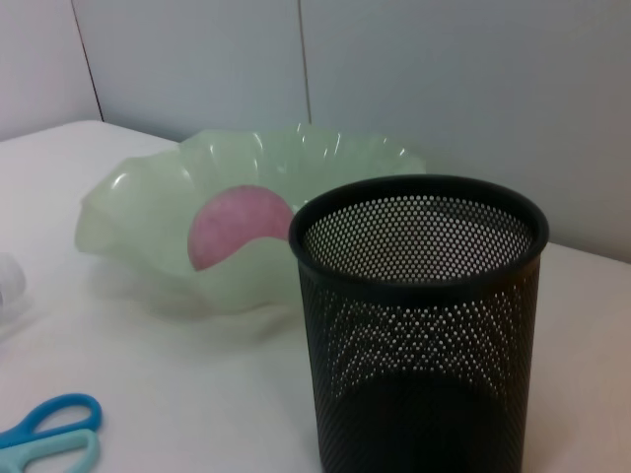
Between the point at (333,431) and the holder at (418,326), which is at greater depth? the point at (333,431)
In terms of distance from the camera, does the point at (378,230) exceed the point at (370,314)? yep
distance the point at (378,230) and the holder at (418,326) about 7.3 centimeters
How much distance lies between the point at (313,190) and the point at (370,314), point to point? about 29.1 centimeters
